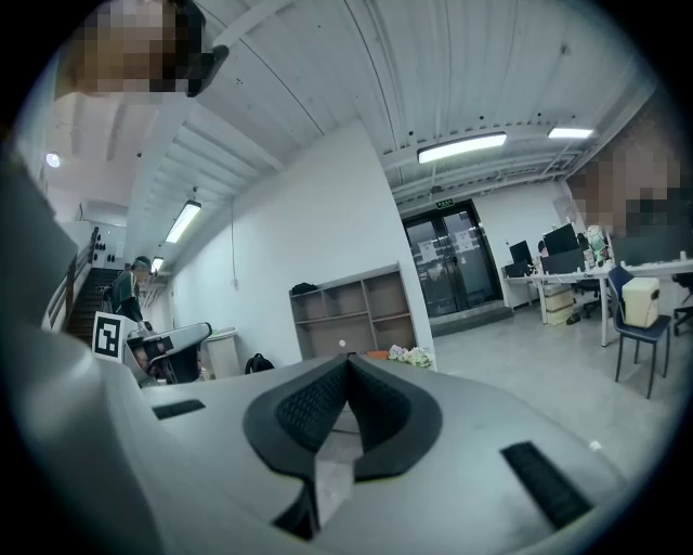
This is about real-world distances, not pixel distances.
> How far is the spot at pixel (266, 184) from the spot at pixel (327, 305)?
5.2 ft
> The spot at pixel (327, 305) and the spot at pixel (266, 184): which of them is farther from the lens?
The spot at pixel (266, 184)
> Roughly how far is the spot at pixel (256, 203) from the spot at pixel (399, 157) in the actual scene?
6.2 ft
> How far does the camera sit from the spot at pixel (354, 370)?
0.3 ft
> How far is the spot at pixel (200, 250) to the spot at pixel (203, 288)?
2.3 ft
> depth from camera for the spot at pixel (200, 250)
7.3 ft
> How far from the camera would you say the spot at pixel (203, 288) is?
6.9 ft
